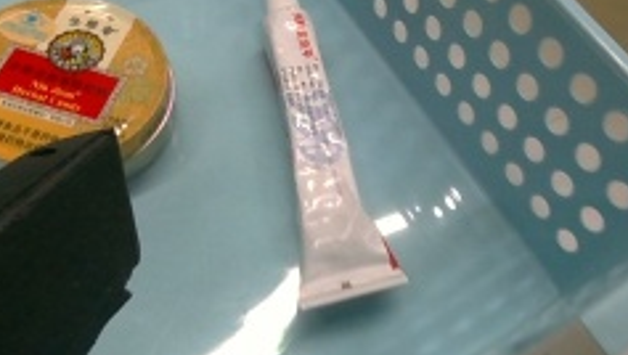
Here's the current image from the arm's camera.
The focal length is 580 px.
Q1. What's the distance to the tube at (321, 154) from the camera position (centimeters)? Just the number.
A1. 20.0

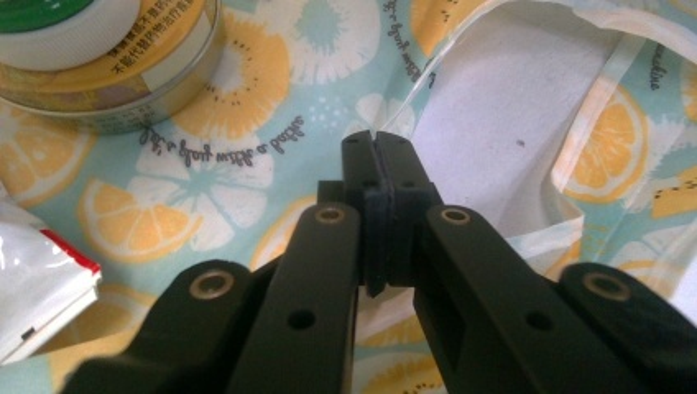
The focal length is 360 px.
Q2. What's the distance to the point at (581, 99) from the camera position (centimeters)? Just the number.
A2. 12.8

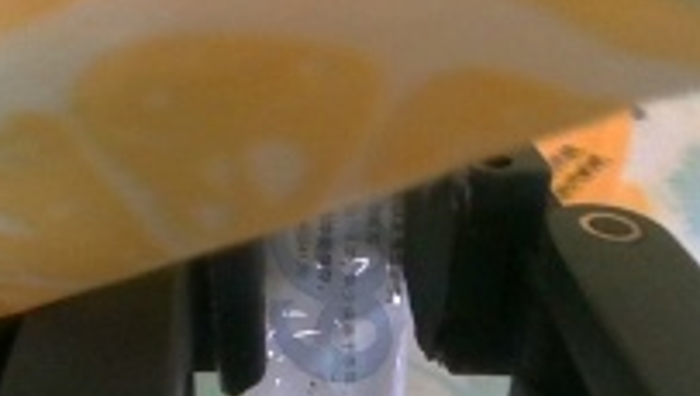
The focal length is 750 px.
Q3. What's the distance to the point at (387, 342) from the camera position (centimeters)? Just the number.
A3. 9.7

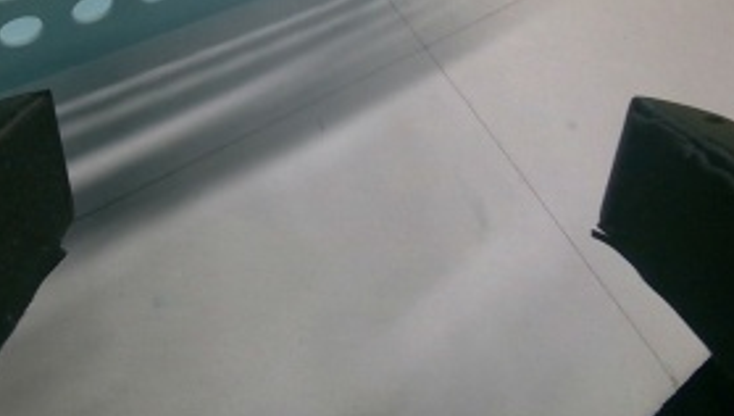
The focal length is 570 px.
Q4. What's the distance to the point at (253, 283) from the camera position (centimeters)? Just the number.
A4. 12.7

